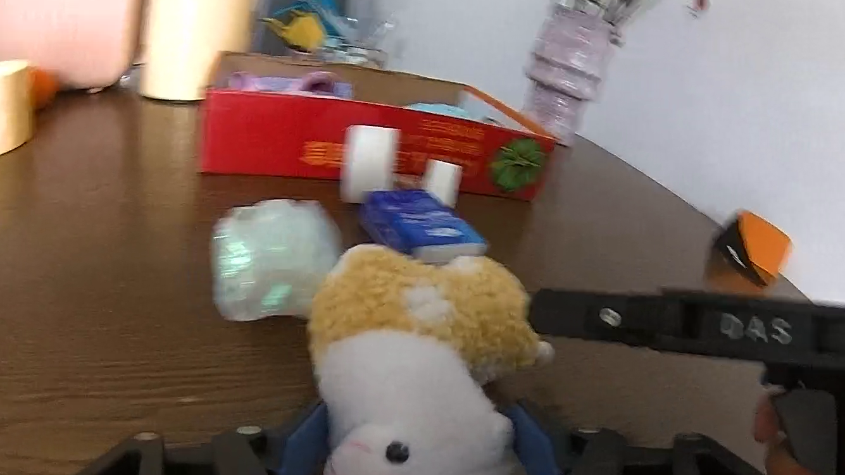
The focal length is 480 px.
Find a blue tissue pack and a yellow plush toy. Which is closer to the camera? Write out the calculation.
Blue tissue pack: at (411, 223), depth ~ 29.6 cm
Yellow plush toy: at (407, 338), depth ~ 15.2 cm
Compare the depths: 15.2 < 29.6
Closer: yellow plush toy
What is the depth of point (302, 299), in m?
0.20
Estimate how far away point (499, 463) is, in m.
0.12
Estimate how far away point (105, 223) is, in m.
0.26
